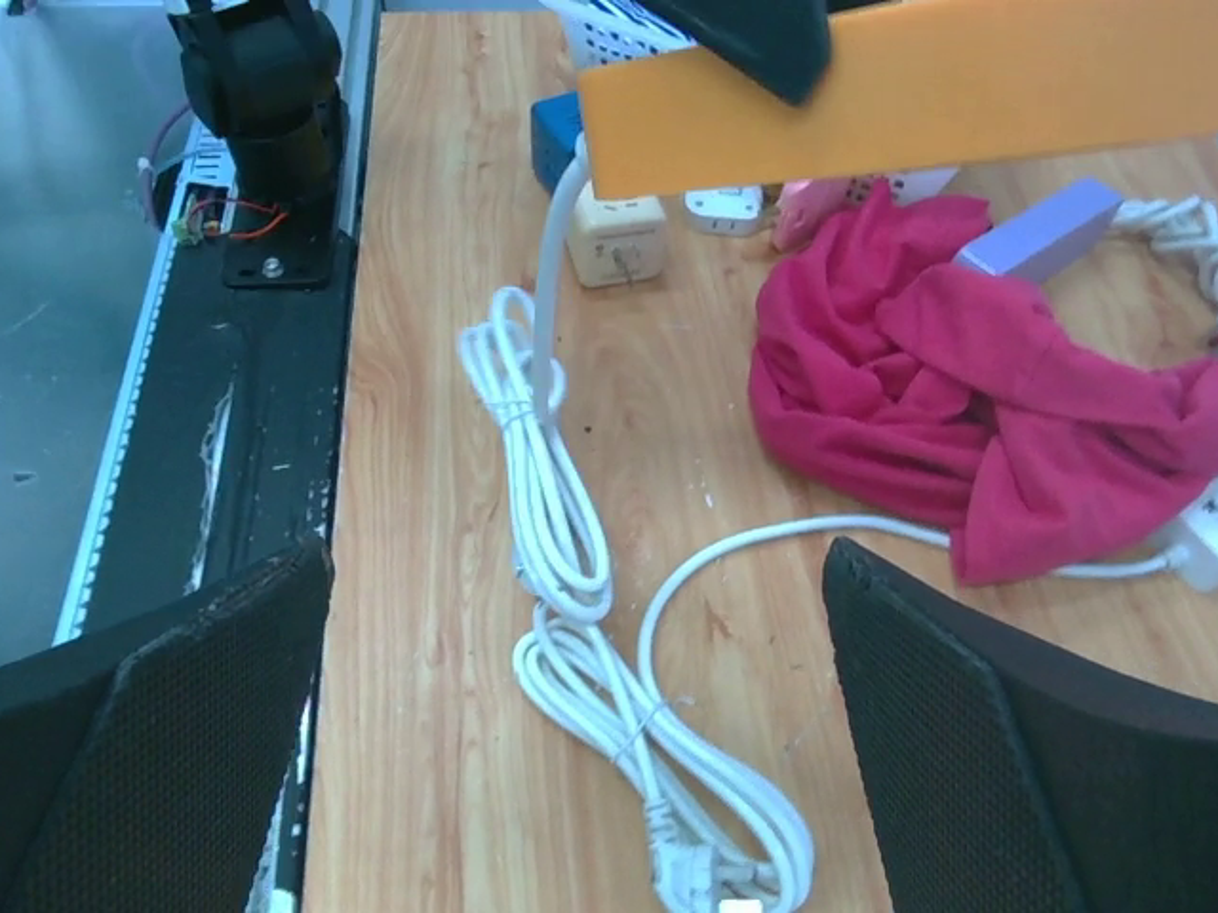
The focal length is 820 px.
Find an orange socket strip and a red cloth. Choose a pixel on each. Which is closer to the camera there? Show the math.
Orange socket strip: at (969, 80), depth ≈ 15.3 cm
Red cloth: at (931, 400), depth ≈ 46.7 cm
Depths: 15.3 < 46.7
Closer to the camera: orange socket strip
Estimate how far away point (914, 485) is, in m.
0.447
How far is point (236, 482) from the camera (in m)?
0.463
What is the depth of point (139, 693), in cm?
9.0
